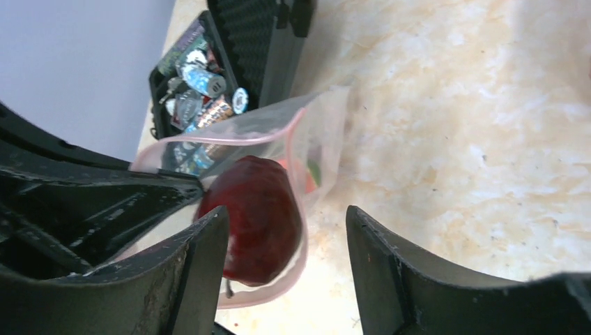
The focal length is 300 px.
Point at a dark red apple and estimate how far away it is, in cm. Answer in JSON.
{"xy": [251, 188], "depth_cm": 18.0}
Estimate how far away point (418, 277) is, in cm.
6.8
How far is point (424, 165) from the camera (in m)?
0.35
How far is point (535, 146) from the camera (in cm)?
29.4
